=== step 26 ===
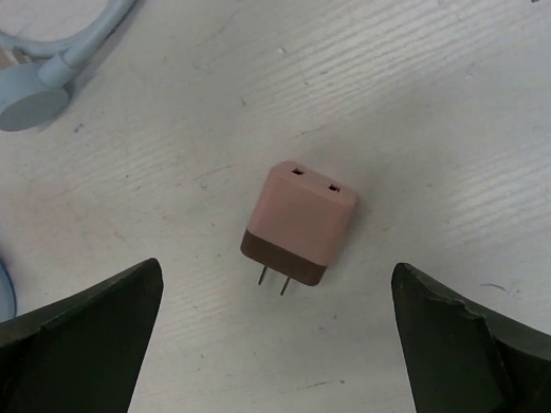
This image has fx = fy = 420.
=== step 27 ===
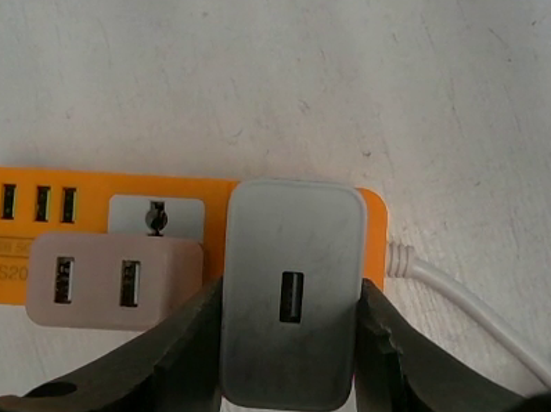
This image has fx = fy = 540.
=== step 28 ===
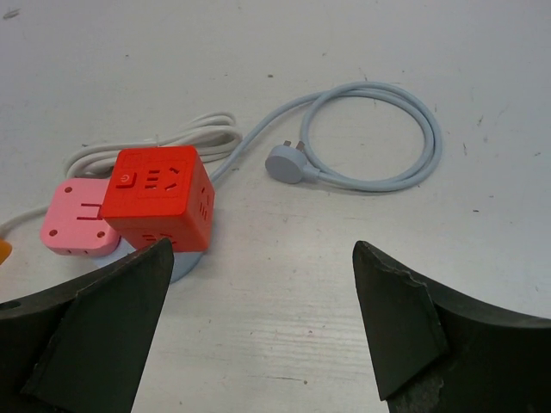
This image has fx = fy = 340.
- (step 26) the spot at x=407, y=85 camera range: 179 millimetres
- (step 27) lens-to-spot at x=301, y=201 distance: 122 millimetres
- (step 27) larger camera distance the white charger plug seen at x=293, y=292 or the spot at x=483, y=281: the spot at x=483, y=281
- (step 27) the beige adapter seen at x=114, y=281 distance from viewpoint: 146 millimetres
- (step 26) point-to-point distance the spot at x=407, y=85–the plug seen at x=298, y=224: 76 millimetres
